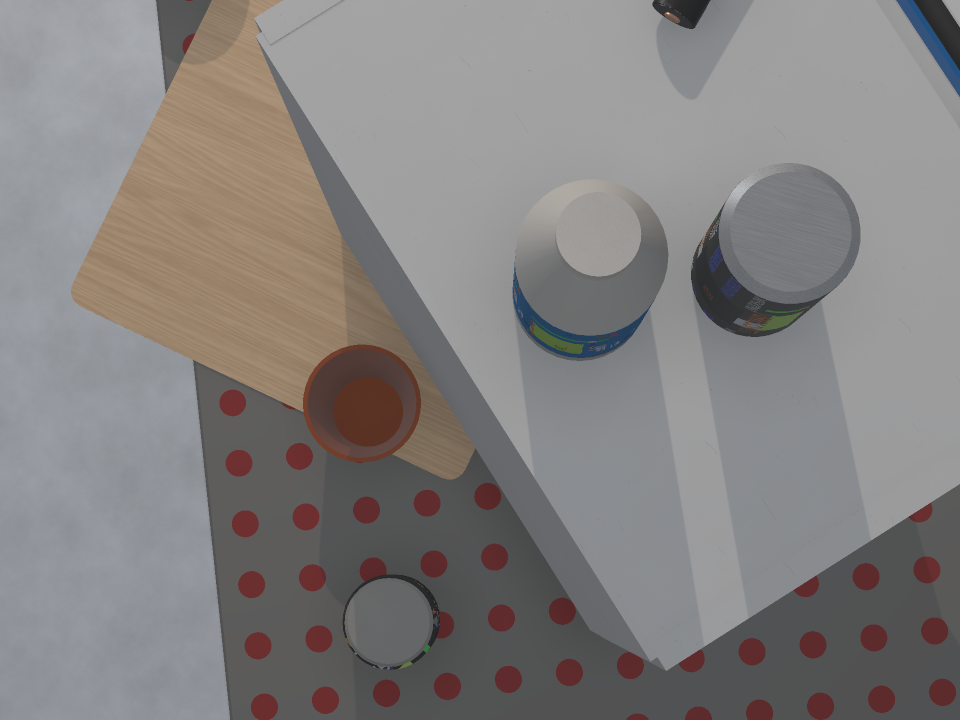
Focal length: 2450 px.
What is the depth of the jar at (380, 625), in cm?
158.2
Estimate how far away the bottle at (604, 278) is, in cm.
90.4
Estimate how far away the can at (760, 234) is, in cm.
90.5
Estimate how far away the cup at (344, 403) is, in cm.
157.1
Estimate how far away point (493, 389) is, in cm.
103.8
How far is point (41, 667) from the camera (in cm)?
229.8
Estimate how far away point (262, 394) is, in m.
1.66
